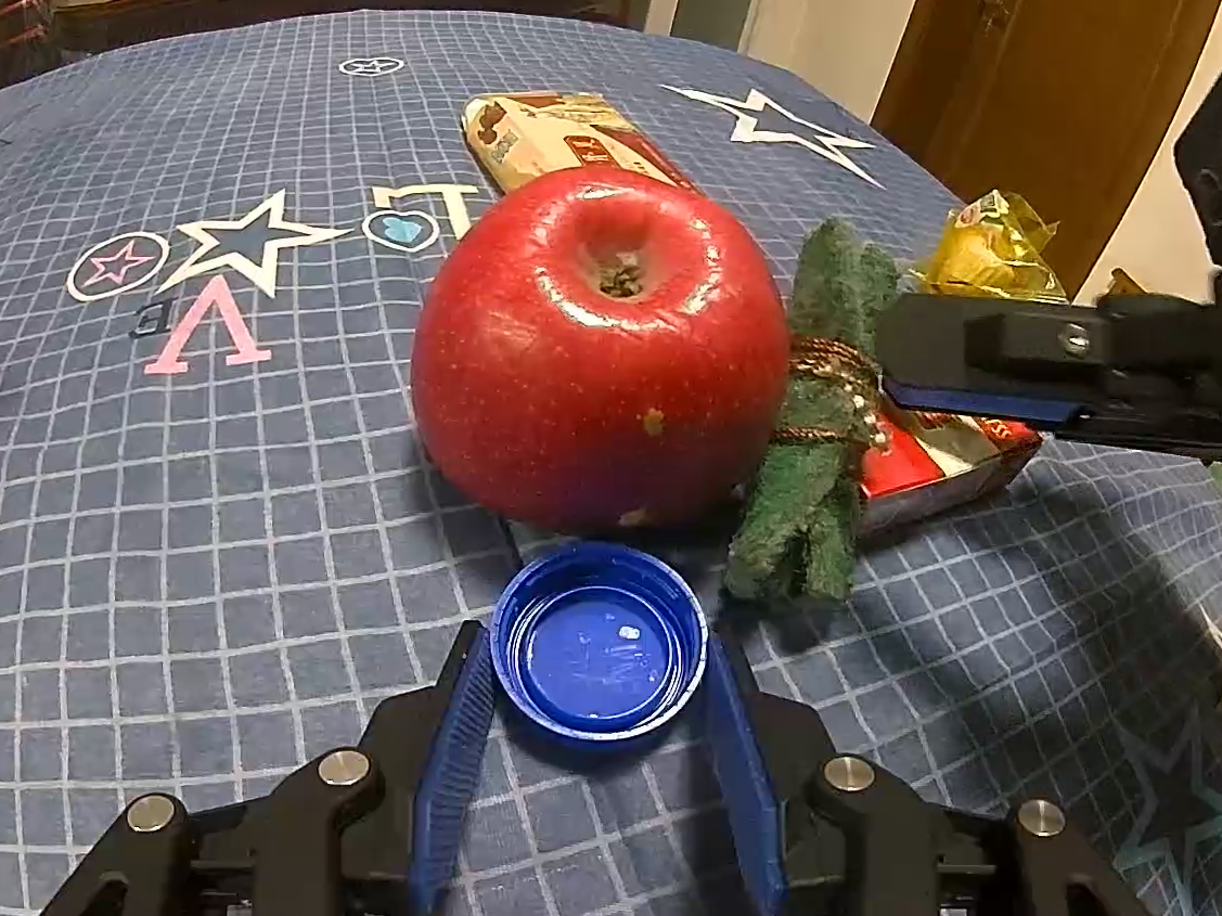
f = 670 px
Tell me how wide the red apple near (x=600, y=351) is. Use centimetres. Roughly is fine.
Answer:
Around 7 centimetres, I'd say.
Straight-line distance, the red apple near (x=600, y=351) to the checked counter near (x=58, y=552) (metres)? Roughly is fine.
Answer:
Around 0.13 metres, point to point.
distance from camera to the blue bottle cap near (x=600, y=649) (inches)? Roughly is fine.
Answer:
The camera is 5 inches from the blue bottle cap near (x=600, y=649).
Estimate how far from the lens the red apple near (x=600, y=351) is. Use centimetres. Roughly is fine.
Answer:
The red apple near (x=600, y=351) sits about 11 centimetres away.
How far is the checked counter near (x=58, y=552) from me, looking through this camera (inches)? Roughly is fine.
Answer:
It's about 5 inches away.
